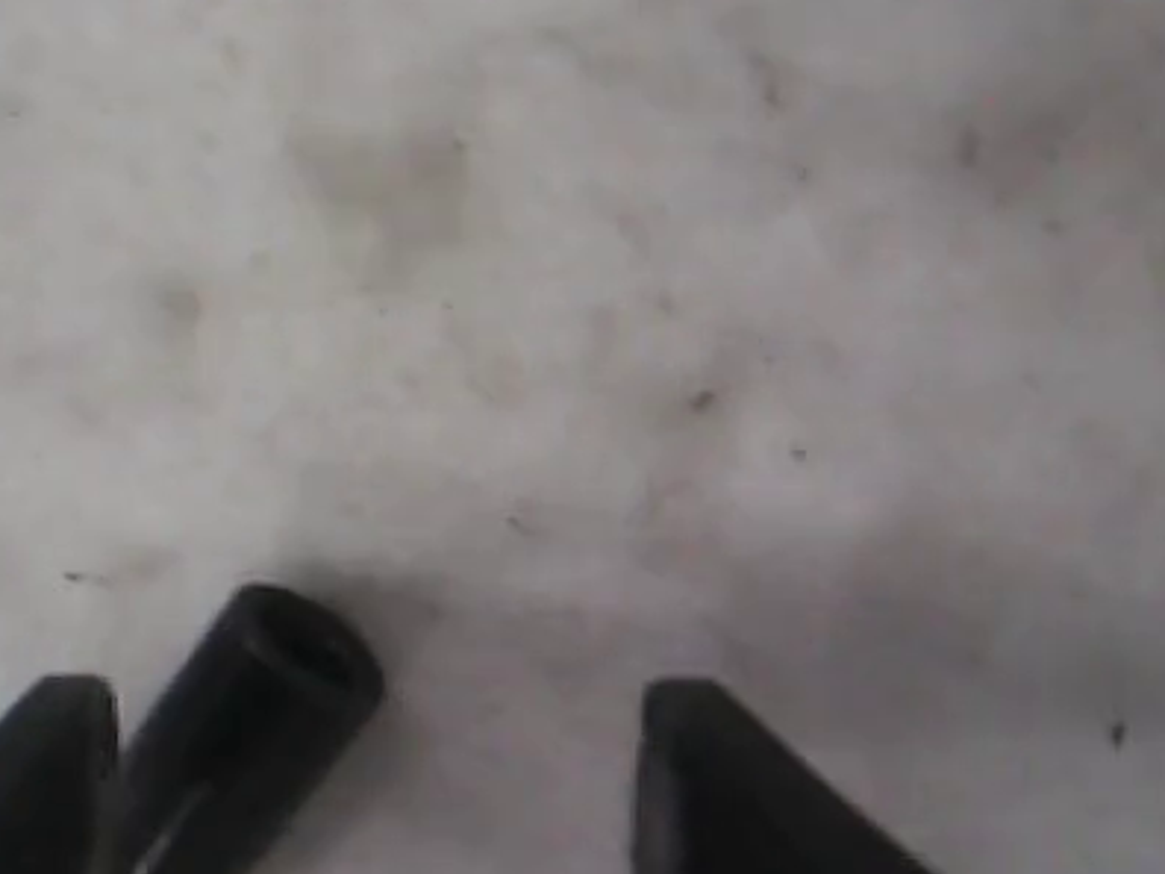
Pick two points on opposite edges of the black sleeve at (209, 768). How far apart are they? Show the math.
True span ≈ 1.8 cm
Edges: (144, 719), (290, 828)
Apparent span = √((290 - 144)² + (828 - 719)²) = 182 px
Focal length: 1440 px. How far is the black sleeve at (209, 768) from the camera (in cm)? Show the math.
Distance = focal length · true span / apparent span = 1440 · 1.8 / 182 = 14.2 cm
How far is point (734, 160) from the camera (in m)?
0.132
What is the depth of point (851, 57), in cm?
12.9
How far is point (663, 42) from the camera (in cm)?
13.3
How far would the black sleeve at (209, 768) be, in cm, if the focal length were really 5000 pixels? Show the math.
Distance = focal length · true span / apparent span = 5000 · 1.8 / 182 = 49.5 cm
